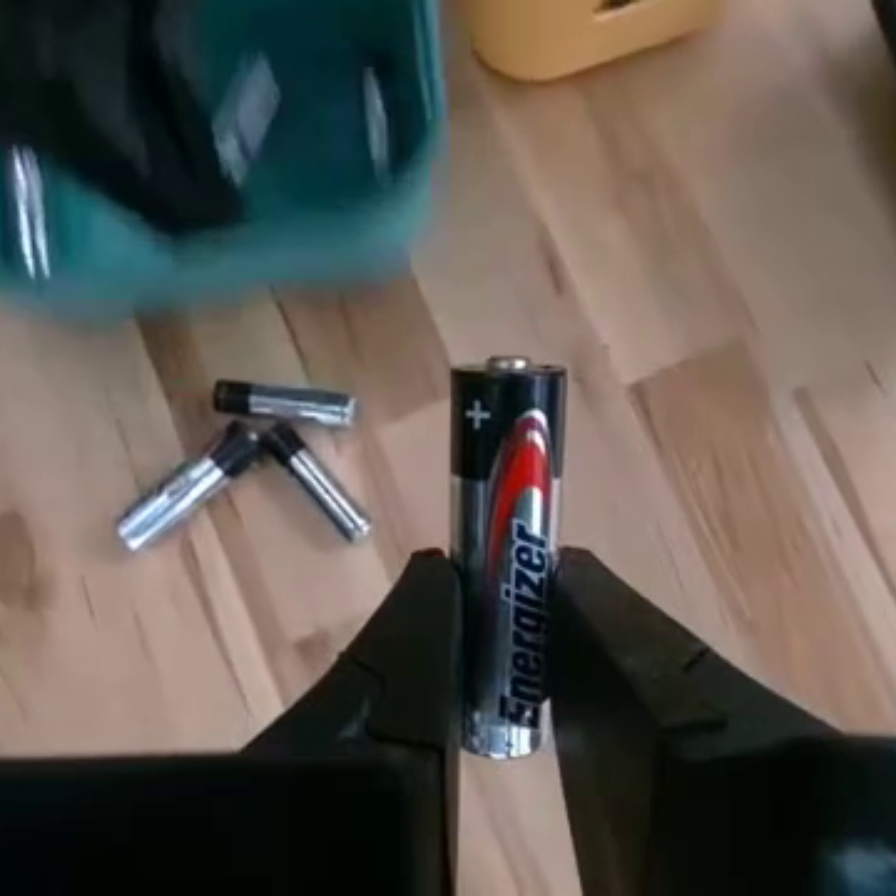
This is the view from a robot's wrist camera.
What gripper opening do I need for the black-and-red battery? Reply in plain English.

About 1.1 centimeters.

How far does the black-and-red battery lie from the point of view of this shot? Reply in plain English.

I'd estimate 9.4 centimeters.

